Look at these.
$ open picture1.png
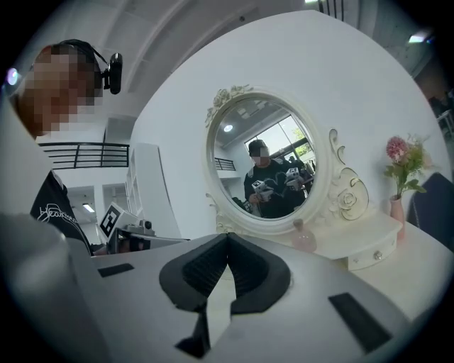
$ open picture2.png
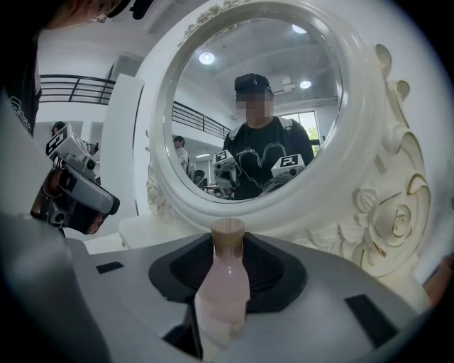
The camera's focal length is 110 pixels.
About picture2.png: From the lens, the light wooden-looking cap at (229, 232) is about 10 cm away.
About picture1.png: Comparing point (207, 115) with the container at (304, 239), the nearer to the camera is the container at (304, 239).
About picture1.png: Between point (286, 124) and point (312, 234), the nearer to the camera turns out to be point (312, 234).
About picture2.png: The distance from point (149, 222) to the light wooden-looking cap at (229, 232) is 37 cm.
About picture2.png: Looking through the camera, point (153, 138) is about 29 cm away.
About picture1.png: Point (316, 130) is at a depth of 27 cm.
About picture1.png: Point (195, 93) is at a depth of 65 cm.
